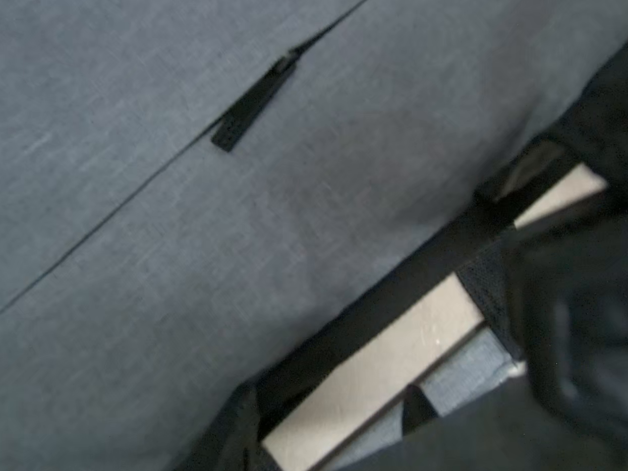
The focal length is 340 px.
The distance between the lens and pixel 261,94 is 114mm.
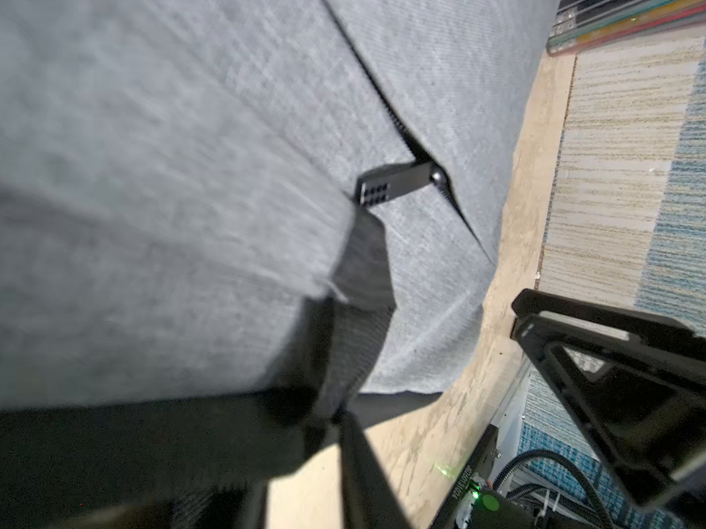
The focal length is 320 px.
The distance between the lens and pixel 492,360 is 372mm.
